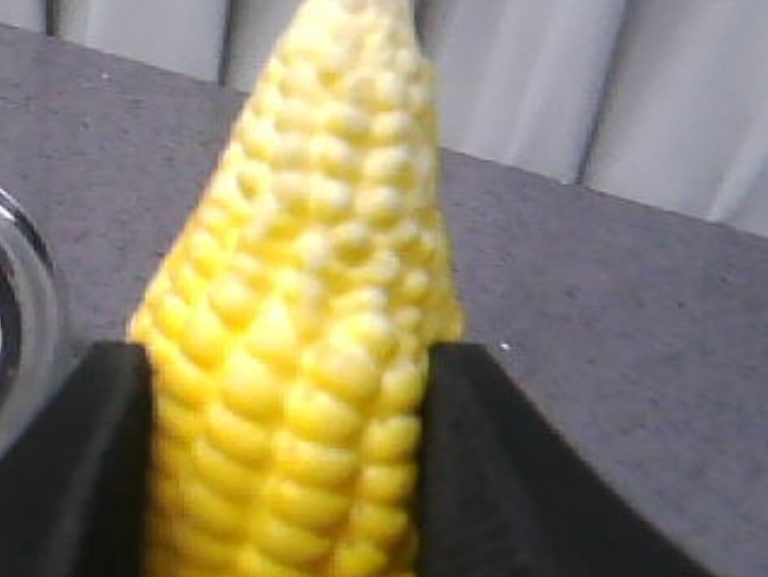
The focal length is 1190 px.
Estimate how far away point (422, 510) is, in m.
0.085
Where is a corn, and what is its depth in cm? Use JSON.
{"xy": [299, 301], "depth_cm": 10.7}
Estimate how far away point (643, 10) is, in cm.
71.2
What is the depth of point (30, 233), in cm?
44.4
